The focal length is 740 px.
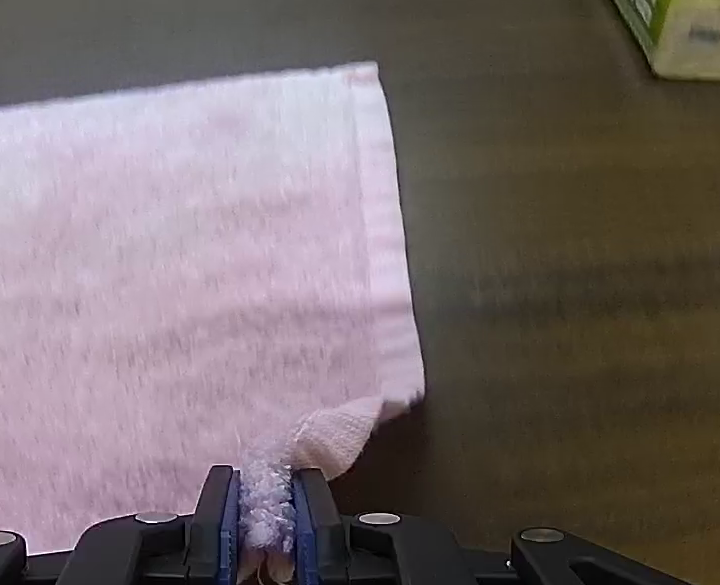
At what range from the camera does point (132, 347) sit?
0.225 m

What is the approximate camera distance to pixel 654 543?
0.192 m

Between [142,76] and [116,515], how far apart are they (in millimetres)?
210

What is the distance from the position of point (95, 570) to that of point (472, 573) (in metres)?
0.044

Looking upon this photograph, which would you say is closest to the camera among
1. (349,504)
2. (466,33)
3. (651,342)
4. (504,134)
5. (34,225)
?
(349,504)

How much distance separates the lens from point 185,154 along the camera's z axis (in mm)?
276

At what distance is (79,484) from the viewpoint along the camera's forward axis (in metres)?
0.197

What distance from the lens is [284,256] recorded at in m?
0.245

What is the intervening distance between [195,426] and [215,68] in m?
0.182

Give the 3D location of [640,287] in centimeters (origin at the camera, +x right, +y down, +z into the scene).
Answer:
(9.6, -0.2, 24.4)

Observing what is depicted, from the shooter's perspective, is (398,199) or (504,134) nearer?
(398,199)

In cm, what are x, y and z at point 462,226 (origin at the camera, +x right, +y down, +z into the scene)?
(3.6, -2.3, 26.1)

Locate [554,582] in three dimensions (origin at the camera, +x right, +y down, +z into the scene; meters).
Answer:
(0.023, 0.033, 0.080)

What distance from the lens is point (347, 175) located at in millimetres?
266

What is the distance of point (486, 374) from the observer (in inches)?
8.90

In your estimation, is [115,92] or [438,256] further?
[115,92]

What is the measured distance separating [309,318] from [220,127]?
0.326 feet

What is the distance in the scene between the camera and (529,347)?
23.2 cm

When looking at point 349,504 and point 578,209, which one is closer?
point 349,504

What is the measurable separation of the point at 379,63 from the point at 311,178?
0.085 metres

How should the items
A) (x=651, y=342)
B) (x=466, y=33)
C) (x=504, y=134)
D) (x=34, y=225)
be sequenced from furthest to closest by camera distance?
(x=466, y=33)
(x=504, y=134)
(x=34, y=225)
(x=651, y=342)

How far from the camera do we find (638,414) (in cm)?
21.6
